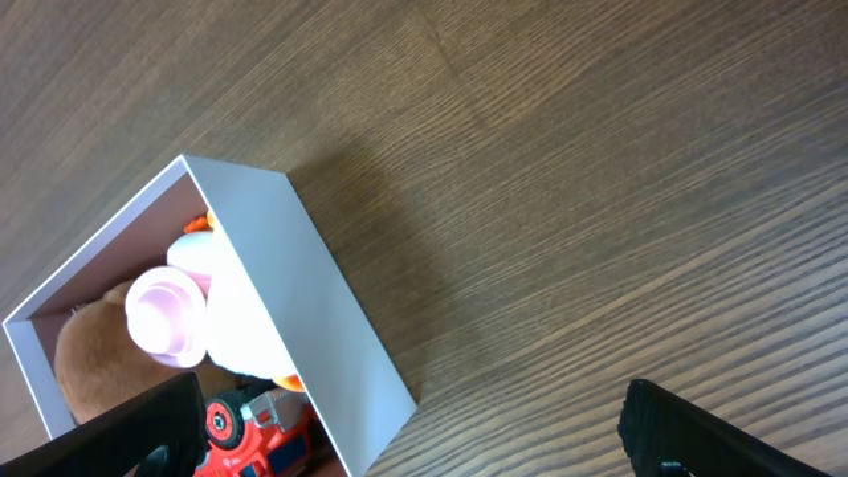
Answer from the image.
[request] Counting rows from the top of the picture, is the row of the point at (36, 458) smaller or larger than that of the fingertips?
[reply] larger
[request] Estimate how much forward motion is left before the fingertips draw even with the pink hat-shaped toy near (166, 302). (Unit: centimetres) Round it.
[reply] 15 centimetres
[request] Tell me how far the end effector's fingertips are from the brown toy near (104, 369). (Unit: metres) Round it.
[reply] 0.27 metres
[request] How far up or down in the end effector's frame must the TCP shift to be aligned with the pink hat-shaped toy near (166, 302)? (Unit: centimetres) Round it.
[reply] down: 8 centimetres
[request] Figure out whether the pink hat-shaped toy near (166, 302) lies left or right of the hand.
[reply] left
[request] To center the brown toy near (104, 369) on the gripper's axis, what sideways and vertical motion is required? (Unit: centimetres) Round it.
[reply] left: 20 centimetres; down: 11 centimetres
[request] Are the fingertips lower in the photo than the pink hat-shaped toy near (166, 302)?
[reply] yes
